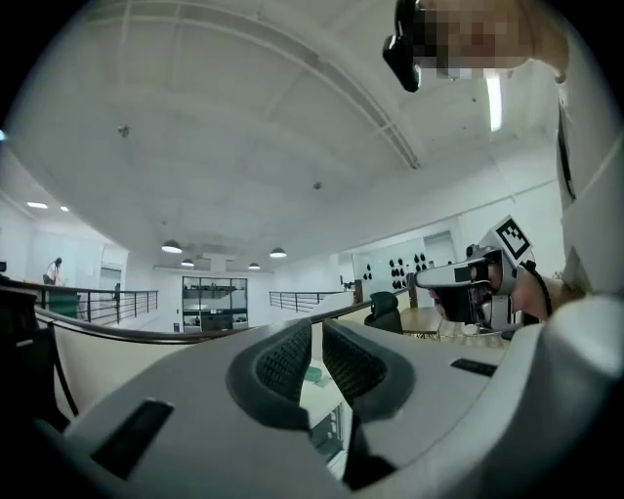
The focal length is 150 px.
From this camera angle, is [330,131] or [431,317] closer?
[431,317]

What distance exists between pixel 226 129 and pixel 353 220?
3328 millimetres

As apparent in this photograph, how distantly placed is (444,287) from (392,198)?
352.7 cm

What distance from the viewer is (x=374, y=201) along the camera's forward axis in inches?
130.93

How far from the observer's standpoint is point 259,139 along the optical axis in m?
2.076

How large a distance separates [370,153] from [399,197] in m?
1.150

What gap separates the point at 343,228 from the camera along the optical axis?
3912mm

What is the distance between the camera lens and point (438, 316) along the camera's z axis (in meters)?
1.294

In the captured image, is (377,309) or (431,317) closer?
(377,309)

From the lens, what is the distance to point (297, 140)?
86.78 inches

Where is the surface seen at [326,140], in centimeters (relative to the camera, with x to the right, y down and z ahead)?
(25.2, -192.6, 224.2)

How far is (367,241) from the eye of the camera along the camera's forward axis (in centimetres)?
344.9

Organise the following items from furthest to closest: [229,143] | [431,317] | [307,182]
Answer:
[307,182] > [229,143] > [431,317]

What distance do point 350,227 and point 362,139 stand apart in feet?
6.886

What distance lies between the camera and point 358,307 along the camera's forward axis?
1298 millimetres

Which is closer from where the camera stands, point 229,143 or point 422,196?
point 229,143

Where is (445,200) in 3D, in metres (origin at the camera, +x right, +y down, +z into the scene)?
(2.583, -0.942, 2.193)

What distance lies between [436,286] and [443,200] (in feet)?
10.892

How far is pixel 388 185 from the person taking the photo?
10.131 feet

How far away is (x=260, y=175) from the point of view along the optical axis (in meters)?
2.841

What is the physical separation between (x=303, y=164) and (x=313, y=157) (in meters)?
0.263

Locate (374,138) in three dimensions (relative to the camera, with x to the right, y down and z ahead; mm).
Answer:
(1119, -2007, 2165)

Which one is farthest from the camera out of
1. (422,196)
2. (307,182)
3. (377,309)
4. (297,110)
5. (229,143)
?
(307,182)
